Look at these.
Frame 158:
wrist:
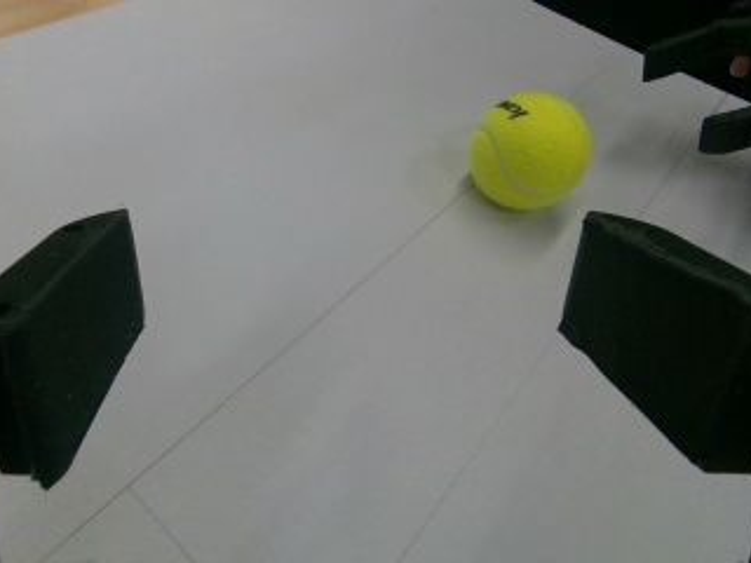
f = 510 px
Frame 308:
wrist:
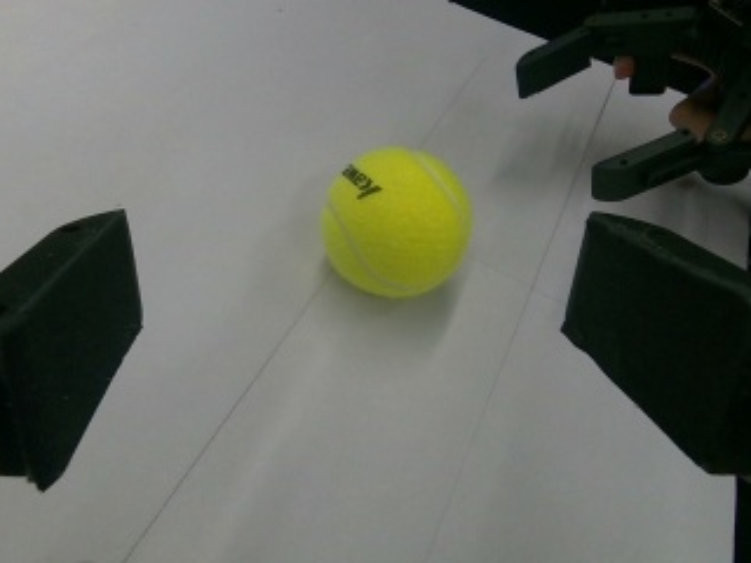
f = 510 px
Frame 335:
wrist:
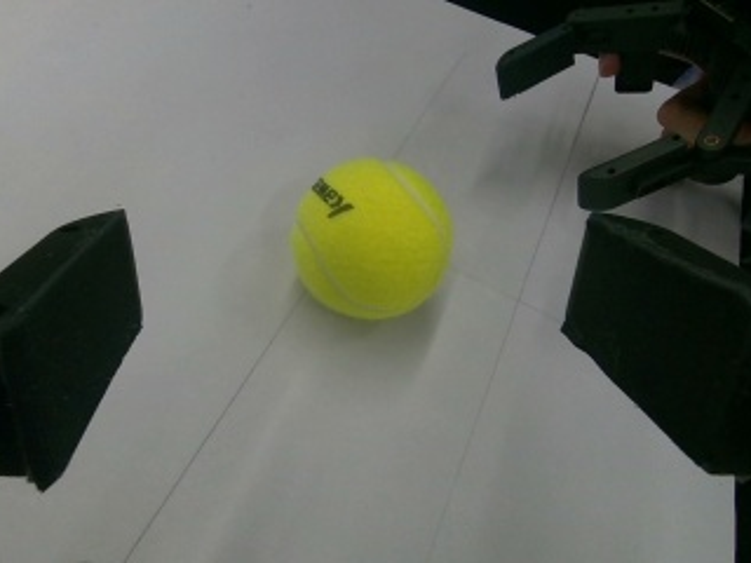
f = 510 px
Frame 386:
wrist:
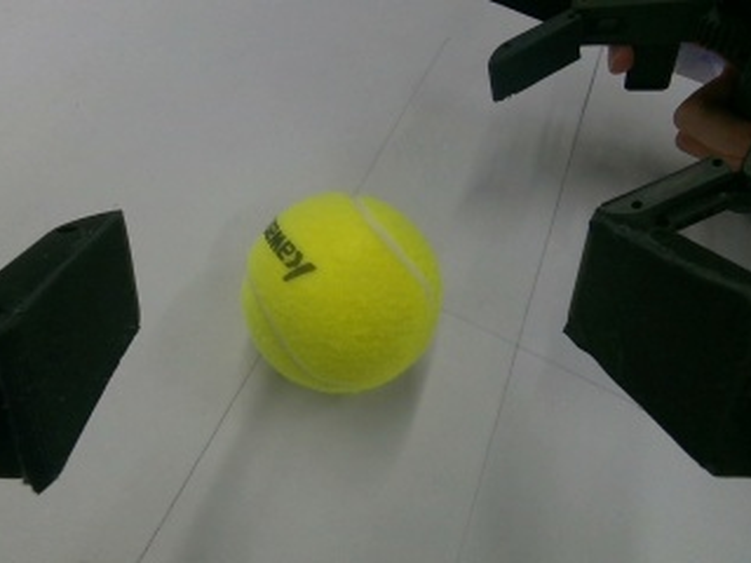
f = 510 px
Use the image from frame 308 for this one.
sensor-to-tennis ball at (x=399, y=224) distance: 20 centimeters.
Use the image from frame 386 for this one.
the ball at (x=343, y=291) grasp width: 6 centimeters.
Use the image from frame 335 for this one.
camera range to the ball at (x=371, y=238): 18 centimeters.
